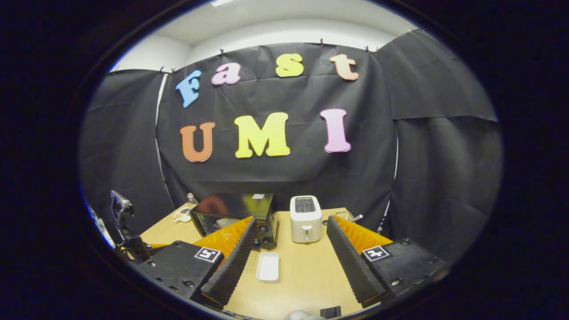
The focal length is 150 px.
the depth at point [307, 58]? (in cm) The camera is 75 centimeters from point [307, 58].
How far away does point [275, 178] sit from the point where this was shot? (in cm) Roughly 86 centimeters.
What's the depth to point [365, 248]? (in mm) Around 70 millimeters.
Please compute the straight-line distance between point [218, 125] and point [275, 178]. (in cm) It comes to 55 centimeters.
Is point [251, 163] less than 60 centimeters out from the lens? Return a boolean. False
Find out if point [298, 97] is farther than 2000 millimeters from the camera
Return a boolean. False
